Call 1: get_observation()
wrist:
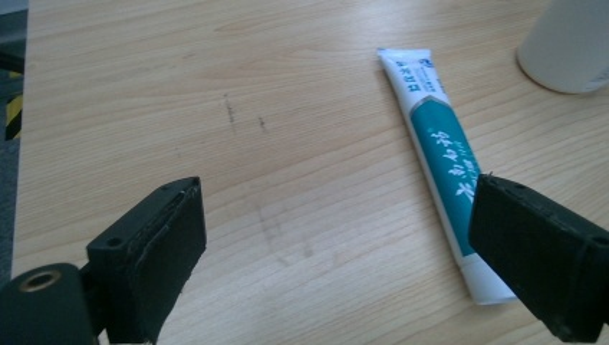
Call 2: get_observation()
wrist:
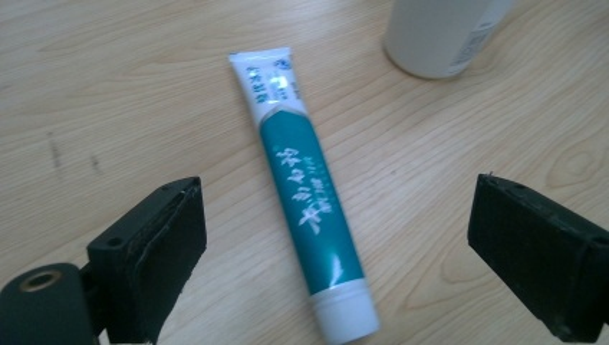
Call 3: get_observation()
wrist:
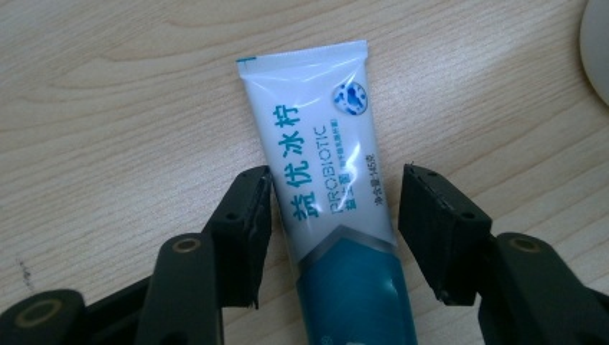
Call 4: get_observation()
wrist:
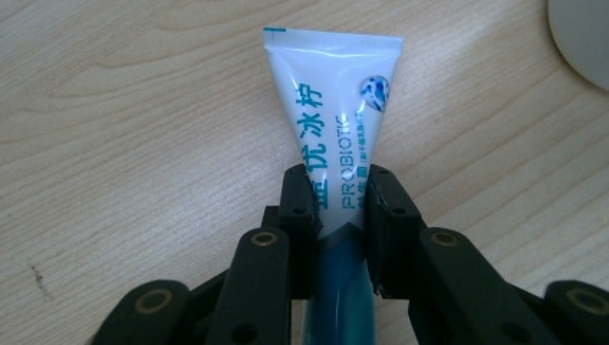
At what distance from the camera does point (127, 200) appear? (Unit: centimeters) 12.5 cm
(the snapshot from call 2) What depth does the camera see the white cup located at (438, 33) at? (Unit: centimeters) 20.0 cm
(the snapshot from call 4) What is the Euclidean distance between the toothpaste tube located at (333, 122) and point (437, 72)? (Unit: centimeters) 6.3 cm
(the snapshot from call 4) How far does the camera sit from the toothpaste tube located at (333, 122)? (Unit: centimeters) 8.4 cm
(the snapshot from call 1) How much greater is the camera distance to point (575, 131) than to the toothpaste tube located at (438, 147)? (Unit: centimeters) 3.4 cm
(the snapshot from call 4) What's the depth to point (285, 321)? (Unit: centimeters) 4.9 cm
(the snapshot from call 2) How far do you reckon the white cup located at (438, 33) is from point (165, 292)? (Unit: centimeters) 21.0 cm
